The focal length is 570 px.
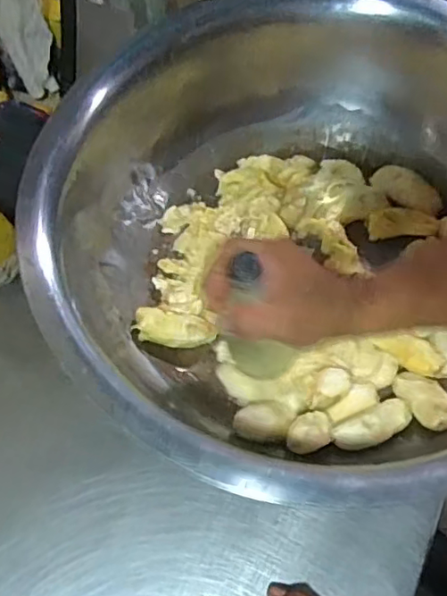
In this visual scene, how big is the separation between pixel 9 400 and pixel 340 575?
0.363 meters

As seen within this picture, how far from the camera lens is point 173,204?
2.124 ft

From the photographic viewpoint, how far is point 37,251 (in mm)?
461

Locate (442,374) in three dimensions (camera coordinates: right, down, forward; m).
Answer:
(0.208, 0.074, 0.535)

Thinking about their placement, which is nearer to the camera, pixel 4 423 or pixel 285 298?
pixel 285 298

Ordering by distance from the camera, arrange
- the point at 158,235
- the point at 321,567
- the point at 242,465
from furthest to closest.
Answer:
the point at 158,235 → the point at 321,567 → the point at 242,465

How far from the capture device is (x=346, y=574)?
0.478 meters

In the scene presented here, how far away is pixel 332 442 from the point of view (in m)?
0.491

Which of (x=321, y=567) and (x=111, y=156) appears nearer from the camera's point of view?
(x=321, y=567)

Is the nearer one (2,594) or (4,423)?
(2,594)

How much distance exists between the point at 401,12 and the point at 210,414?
449 millimetres

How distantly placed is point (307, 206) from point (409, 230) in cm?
11.3

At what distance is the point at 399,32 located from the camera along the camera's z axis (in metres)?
0.600

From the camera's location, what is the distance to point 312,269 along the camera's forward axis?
44.4cm

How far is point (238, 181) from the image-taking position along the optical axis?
2.179 feet

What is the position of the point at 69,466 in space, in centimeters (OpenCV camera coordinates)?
(-14.9, 16.4, 54.3)

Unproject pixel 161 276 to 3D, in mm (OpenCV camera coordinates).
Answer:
(-67, -22, 608)

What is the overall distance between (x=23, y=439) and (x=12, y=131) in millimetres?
376

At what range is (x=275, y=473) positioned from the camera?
382mm

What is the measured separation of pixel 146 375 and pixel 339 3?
429 mm

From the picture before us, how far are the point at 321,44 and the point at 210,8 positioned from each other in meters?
0.122

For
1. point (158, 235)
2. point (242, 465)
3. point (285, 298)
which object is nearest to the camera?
point (242, 465)

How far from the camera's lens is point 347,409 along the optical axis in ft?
1.723
